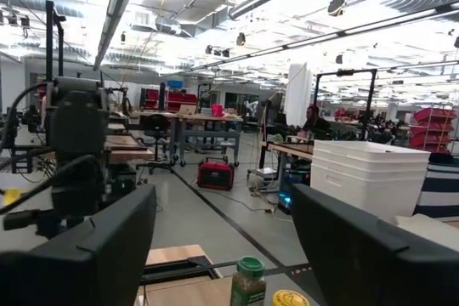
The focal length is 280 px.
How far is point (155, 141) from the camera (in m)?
5.17
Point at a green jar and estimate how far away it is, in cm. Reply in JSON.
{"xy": [247, 293], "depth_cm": 43.4}
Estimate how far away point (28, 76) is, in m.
5.22
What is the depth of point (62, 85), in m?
0.39
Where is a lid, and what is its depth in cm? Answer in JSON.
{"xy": [250, 264], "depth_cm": 44.8}
